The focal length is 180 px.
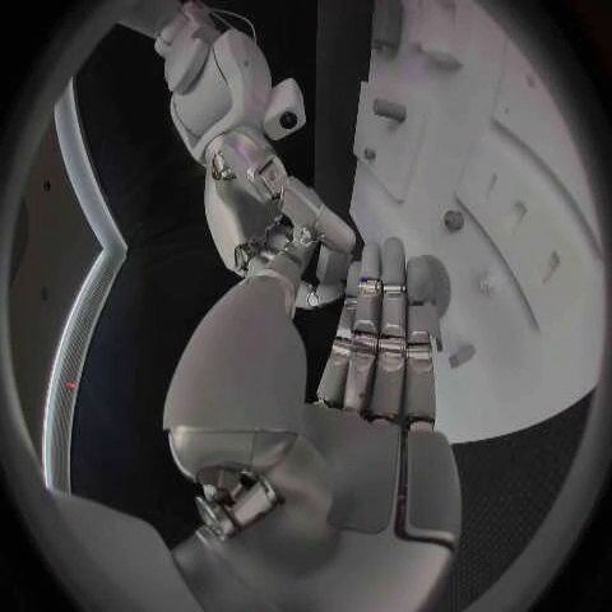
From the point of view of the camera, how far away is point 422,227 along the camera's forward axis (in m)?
0.166

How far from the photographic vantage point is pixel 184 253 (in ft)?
3.461

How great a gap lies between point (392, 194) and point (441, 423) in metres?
0.241

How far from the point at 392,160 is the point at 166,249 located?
1.537 meters

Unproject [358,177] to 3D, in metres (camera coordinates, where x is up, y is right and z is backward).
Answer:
(0.185, 0.090, -0.281)

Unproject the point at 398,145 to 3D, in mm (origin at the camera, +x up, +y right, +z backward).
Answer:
(148, 103, -156)

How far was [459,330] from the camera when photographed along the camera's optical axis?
13.4cm

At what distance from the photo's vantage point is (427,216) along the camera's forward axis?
154mm

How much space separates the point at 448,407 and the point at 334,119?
471 millimetres

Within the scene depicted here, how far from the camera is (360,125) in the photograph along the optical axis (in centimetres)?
21.0

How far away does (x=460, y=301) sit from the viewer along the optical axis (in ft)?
0.426

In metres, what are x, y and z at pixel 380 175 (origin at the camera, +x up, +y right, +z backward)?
(0.143, 0.098, -0.205)

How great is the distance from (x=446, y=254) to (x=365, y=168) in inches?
7.43

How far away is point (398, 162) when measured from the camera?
6.50 inches

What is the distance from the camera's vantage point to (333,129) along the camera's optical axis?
32.7 cm

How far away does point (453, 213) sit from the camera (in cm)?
11.6

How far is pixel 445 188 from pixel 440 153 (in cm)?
2.8
